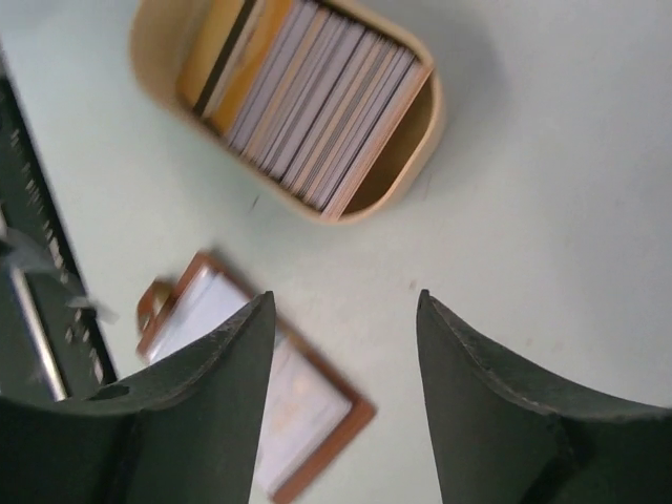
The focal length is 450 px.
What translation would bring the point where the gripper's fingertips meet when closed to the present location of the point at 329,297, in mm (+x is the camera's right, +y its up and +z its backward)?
(-7, -12, -137)

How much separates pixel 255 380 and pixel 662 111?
0.228 metres

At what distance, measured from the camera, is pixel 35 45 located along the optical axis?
35.5cm

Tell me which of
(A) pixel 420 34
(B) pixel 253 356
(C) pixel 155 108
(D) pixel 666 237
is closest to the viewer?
(B) pixel 253 356

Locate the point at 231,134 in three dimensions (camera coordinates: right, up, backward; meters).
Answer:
(-0.058, 0.065, -0.253)

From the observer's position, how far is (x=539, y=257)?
0.240 meters

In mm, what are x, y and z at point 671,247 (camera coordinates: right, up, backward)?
(167, 2, -218)

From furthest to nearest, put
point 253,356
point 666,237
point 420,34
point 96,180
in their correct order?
point 96,180, point 420,34, point 666,237, point 253,356

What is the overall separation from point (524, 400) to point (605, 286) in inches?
7.82

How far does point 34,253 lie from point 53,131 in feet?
0.329

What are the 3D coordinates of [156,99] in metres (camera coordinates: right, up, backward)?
(-0.105, 0.090, -0.268)

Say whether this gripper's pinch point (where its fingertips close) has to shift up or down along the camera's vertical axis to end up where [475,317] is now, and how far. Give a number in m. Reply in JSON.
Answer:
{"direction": "down", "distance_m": 0.020}

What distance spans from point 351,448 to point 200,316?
0.444 feet

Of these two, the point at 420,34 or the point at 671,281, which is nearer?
the point at 671,281

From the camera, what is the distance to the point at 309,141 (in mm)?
232

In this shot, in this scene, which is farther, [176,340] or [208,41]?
[176,340]

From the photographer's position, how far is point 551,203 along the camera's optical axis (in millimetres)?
236

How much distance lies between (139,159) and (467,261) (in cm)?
24.1

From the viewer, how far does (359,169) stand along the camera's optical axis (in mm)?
222

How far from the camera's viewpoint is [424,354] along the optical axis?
133 mm

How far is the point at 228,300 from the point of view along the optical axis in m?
0.305

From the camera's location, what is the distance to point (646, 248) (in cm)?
22.2

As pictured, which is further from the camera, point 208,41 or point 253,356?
point 208,41

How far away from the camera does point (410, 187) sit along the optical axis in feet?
0.858

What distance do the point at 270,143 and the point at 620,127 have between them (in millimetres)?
179

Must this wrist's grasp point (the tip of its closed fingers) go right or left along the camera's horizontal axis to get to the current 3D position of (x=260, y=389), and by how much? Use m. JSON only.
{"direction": "left", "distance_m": 0.023}

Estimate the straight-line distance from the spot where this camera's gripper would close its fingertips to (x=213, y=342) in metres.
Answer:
0.057
